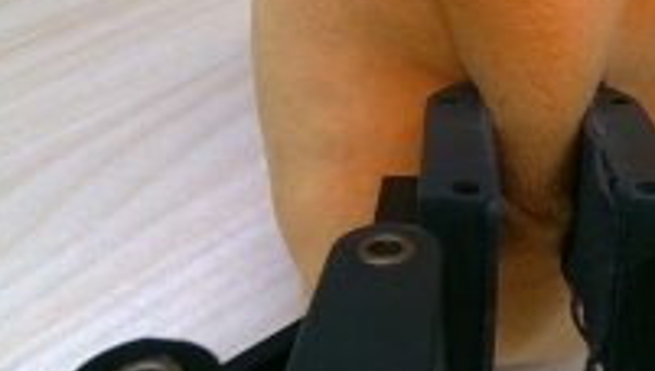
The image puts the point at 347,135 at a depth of 10.9 cm.
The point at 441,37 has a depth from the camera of 9.5 cm.
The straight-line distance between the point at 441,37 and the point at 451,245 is 3.2 cm.
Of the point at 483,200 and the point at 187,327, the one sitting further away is the point at 187,327.
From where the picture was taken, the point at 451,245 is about 7.7 cm away.
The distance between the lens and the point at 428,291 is 6.6 cm.
